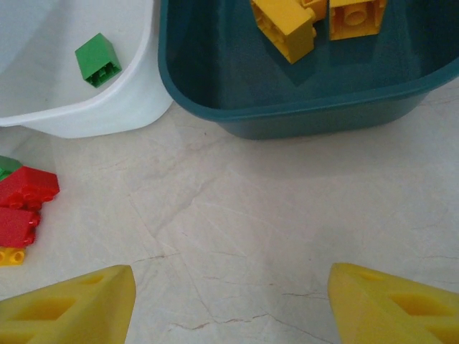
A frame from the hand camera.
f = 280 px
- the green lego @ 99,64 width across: 1.4 in
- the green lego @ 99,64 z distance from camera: 9.8 in
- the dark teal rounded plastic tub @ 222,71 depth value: 8.7 in
